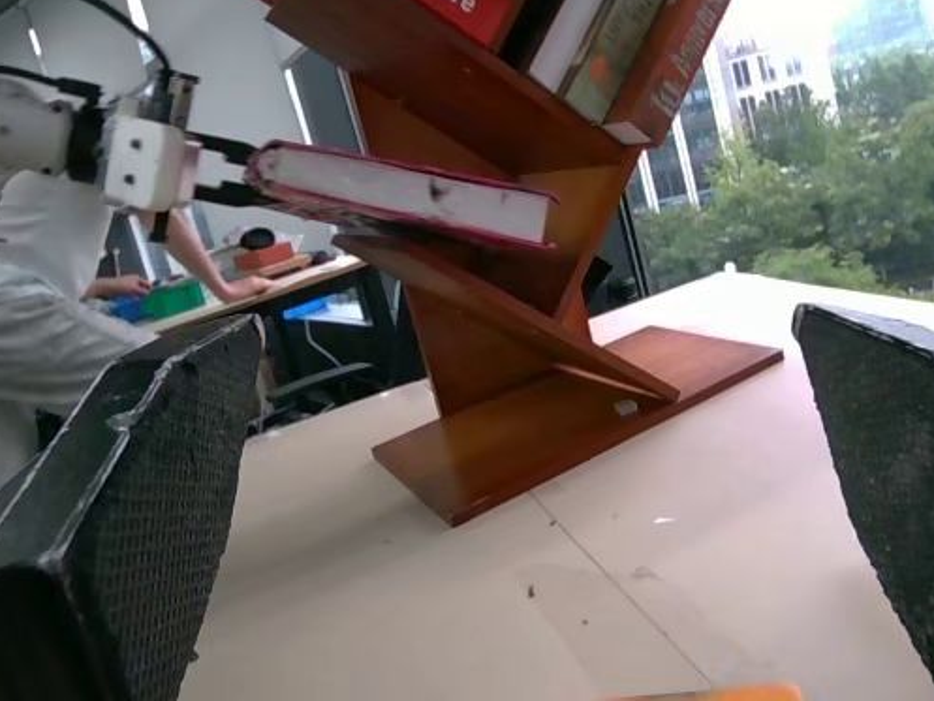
the book at (309, 183) grasp width = 0.03 m.
the book at (309, 183) longest visible dimension = 0.16 m.
